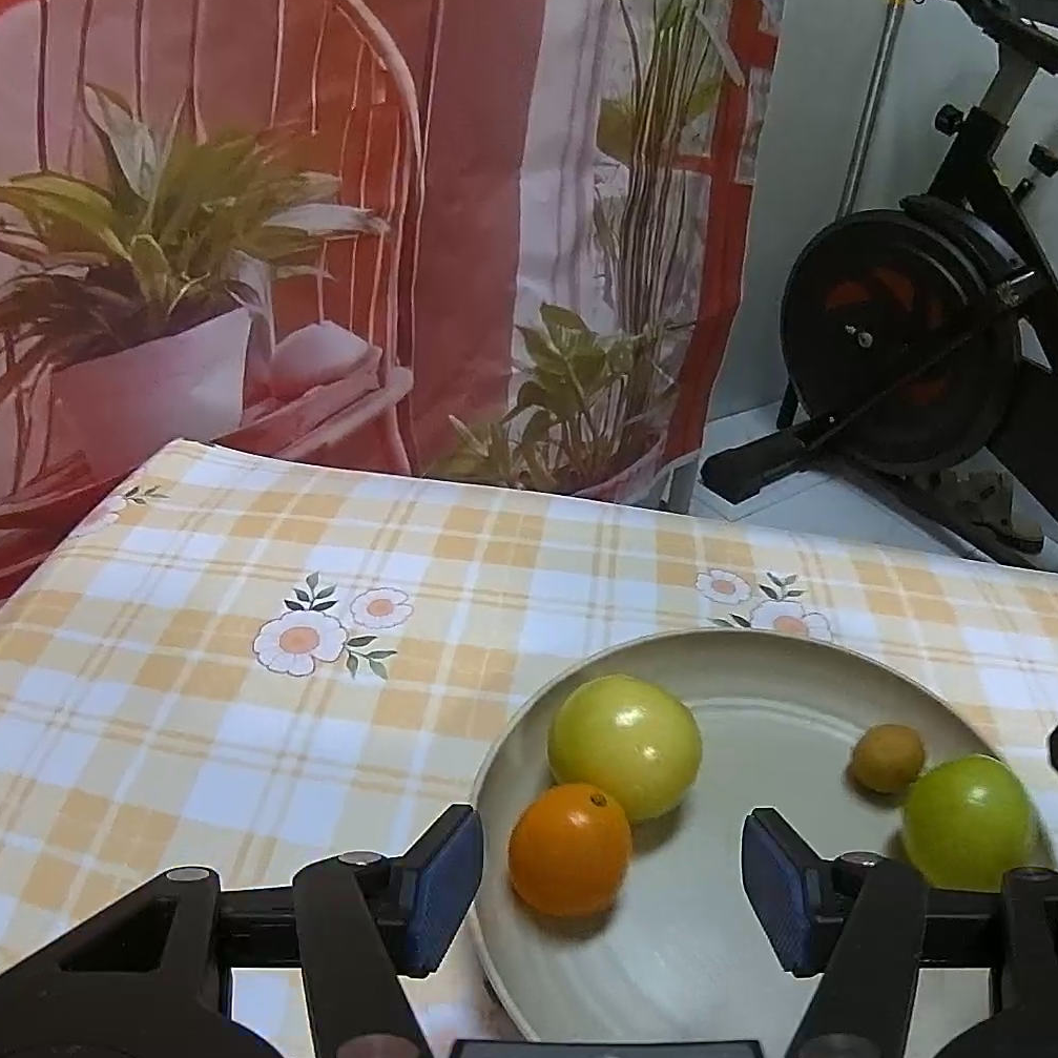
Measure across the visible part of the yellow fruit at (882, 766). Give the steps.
Physical span ≈ 2.6 cm
Opposite edges: (871, 790), (904, 725)
Span in pixels = sqrt((904 - 871)^2 + (790 - 725)^2) = 73 px
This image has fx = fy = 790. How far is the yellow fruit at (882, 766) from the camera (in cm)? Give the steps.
Distance = focal length * physical span / span in pixels = 790 * 2.6 / 73 = 28.1 cm
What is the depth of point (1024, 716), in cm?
32.4
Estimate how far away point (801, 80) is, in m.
1.127
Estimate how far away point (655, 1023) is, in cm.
20.6
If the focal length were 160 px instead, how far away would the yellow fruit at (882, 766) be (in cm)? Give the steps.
Distance = focal length * physical span / span in pixels = 160 * 2.6 / 73 = 5.7 cm
